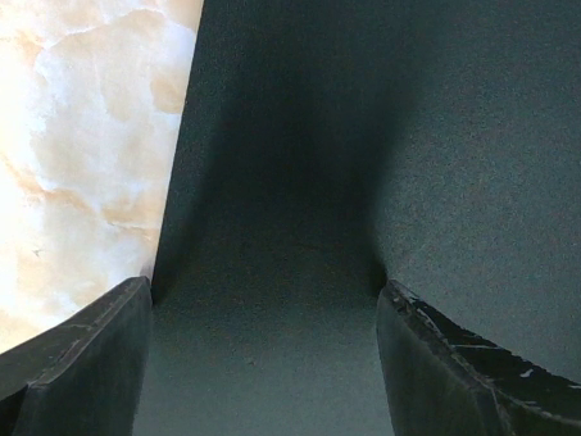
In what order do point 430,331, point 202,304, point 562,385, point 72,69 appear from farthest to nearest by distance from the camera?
1. point 202,304
2. point 72,69
3. point 430,331
4. point 562,385

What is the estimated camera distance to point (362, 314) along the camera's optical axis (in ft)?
0.504

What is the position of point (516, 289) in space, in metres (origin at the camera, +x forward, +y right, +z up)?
(0.154, 0.061, -0.019)

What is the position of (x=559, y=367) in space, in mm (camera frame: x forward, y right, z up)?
(163, 77, -43)

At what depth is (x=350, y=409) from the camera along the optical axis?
16.3 cm

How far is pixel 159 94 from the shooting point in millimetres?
133

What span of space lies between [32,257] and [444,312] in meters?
0.113

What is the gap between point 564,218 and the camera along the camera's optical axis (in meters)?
0.148

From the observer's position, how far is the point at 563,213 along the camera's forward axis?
148mm

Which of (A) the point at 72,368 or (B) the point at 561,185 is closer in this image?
(A) the point at 72,368

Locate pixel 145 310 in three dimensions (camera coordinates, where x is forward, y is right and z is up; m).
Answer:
(0.139, -0.037, -0.024)

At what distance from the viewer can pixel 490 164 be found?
14.3 centimetres

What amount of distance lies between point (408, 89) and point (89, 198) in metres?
0.084

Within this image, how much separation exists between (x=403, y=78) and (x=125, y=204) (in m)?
0.076

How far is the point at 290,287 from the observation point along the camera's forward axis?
0.150 m

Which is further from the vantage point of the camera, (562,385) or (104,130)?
(104,130)

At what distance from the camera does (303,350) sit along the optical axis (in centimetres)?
15.6

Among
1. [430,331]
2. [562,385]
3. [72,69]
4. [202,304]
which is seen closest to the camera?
[562,385]

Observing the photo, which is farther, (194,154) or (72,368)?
(194,154)

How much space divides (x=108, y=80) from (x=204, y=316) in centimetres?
6.7

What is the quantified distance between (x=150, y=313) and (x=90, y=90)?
0.059 m

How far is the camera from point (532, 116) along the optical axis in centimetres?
14.0

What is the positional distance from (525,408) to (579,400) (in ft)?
0.036
